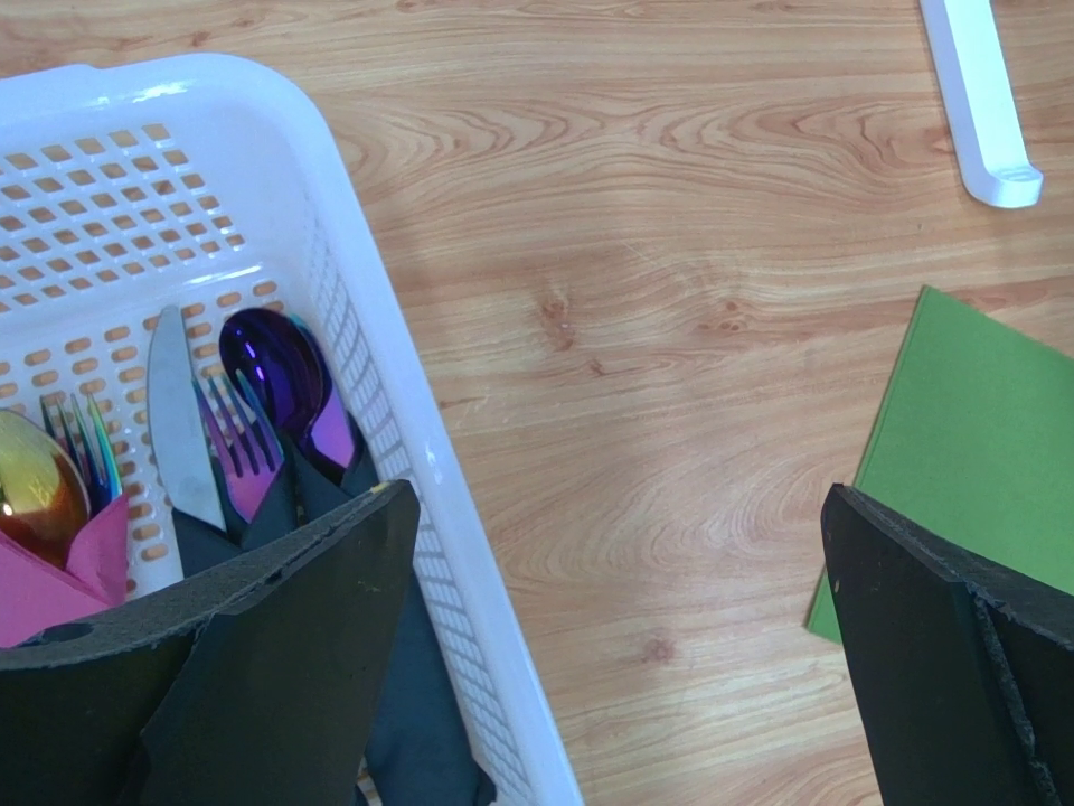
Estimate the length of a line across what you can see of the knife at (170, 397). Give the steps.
True size: about 8.6 cm
Edge pixels: (155, 325), (195, 517)
Apparent size = sqrt((195 - 155)^2 + (517 - 325)^2) = 196 px
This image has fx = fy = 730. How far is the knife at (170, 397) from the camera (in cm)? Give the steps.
Distance from the camera = focal length * true size / apparent size = 730 * 8.6 / 196 = 32.0 cm
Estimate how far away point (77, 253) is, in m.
0.284
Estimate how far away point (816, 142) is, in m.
0.397
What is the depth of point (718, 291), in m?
0.379
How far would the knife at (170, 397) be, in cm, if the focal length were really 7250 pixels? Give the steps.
Distance from the camera = focal length * true size / apparent size = 7250 * 8.6 / 196 = 318.1 cm
